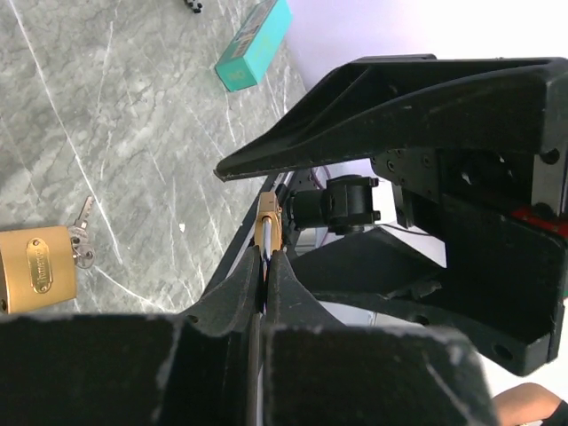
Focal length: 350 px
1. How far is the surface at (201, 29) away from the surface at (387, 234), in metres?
Approx. 0.372 metres
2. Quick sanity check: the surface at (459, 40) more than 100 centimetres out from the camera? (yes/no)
No
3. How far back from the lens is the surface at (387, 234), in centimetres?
Approx. 19.5 centimetres
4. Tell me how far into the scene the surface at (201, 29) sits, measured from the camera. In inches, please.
Approx. 16.9 inches
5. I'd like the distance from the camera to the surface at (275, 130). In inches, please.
Approx. 6.1 inches
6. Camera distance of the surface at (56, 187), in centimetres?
Approx. 26.9 centimetres
